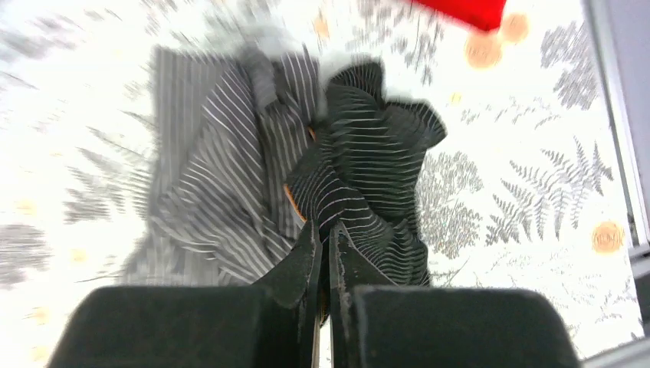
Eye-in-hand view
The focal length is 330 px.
the depth at the surface at (624, 185)? Tell me briefly.
=> Depth: 34.4 centimetres.
the depth at the surface at (583, 234)? Tell me briefly.
=> Depth: 34.4 centimetres.
the depth at the surface at (254, 195)? Tell me briefly.
=> Depth: 25.7 centimetres.
